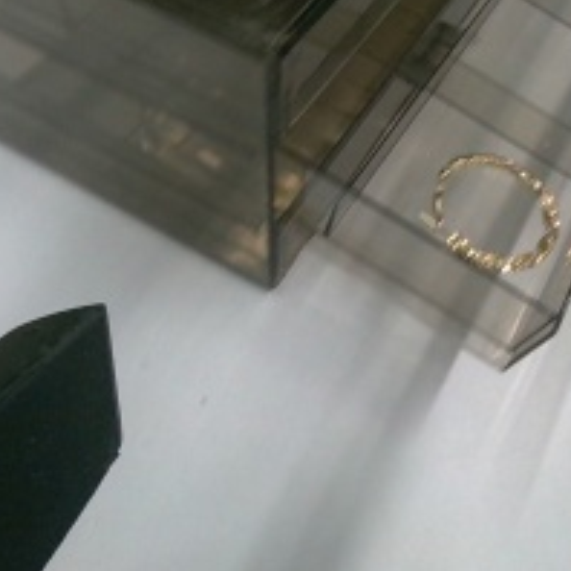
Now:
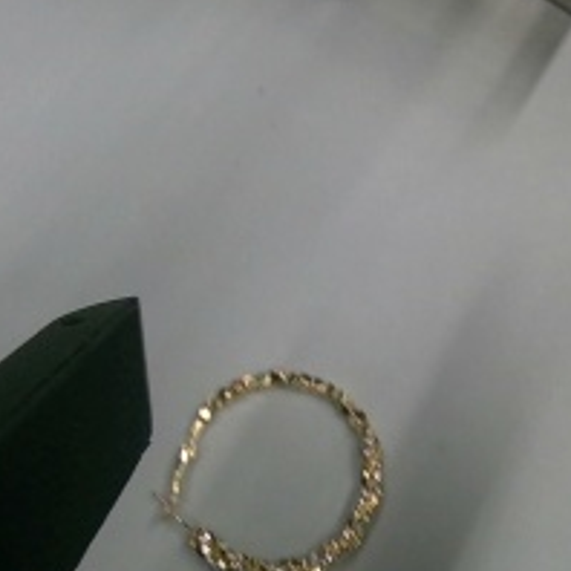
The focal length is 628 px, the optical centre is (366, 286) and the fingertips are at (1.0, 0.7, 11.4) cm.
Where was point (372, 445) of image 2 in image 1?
out of view
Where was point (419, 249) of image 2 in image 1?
[340, 550]
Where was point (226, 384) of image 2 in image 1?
out of view
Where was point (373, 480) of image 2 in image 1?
out of view
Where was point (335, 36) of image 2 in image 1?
[271, 336]
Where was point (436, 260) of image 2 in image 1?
[355, 561]
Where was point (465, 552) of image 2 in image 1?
out of view
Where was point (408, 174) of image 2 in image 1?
[331, 473]
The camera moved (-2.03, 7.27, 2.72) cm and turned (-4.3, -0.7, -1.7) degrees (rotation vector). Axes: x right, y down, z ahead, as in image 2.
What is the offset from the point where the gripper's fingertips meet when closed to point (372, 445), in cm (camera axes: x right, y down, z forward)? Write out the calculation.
Same point in image 1: out of view, so can't triangulate
Depth by eye ≈ 13.9 cm
Right of the camera = (x - centre x) · depth / focal length = (372 - 366) · 13.9 / 628 = 0.1 cm
Down from the camera = (y - centre y) · depth / focal length = (445 - 286) · 13.9 / 628 = 3.5 cm
Offset = (right, down, depth) - fingertips = (0.1, 3.5, 13.9) - (1.0, 0.7, 11.4) = (-0.9, 2.8, 2.5) cm
Between the fingers? no
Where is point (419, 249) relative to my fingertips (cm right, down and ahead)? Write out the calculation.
Same point in image 1: (340, 550)
Lens distortion: small
Corrected for the turn = (340, 550) rotated by (4.3, 0.7, 1.7) degrees = (341, 495)
Shift in y = 495 - 249 = 246 px
Pixels from centre = 495 - 286 = 209 px
Depth = (focal length · move down - pixels from centre · move ahead) / shift = (628 · 7.27 - 209 · 2.72) / 246 = (4565.56 - 568.48) / 246 = 3997.08 / 246 = 16.2 cm
Right of the camera = (x - centre x) · depth / focal length = (419 - 366) · 16.2 / 628 = 1.4 cm
Down from the camera = (y - centre y) · depth / focal length = (249 - 286) · 16.2 / 628 = -1.0 cm
Offset = (right, down, depth) - fingertips = (1.4, -1.0, 16.2) - (1.0, 0.7, 11.4) = (0.4, -1.7, 4.8) cm
Between the fingers? no
